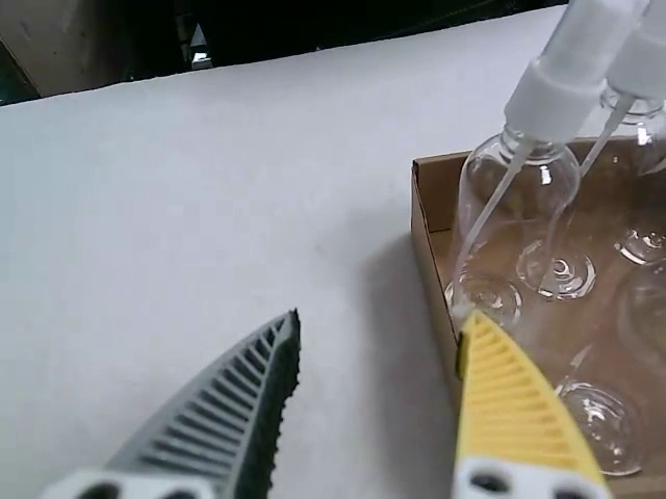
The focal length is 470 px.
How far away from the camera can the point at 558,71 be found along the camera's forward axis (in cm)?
14.4

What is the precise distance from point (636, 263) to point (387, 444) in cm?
15.8

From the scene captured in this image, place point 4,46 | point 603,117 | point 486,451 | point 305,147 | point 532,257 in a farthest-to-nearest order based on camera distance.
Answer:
1. point 4,46
2. point 305,147
3. point 532,257
4. point 603,117
5. point 486,451

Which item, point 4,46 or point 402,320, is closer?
point 402,320

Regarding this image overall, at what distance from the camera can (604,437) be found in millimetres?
188

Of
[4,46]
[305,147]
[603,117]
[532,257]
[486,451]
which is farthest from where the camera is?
[4,46]

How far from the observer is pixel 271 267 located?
0.26 m

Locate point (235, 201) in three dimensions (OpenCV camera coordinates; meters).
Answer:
(-0.063, -0.032, 0.300)

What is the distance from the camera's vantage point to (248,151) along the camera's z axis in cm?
33.3

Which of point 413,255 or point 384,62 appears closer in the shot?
point 413,255

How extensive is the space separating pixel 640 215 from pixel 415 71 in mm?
206

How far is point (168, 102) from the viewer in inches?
15.10

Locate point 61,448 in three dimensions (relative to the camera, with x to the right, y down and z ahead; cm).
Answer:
(-11.9, 8.7, 20.6)

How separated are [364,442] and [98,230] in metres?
0.21

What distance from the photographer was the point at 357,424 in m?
0.20

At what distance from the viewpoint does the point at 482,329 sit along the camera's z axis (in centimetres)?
13.4

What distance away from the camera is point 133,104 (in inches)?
15.20

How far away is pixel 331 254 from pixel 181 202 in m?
0.11

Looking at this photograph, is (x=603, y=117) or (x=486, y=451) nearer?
(x=486, y=451)

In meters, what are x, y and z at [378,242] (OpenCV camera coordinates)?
(0.025, -0.005, 0.267)

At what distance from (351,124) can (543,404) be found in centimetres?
27.4

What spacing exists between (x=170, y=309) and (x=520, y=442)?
200 mm

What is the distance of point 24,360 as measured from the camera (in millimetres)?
238
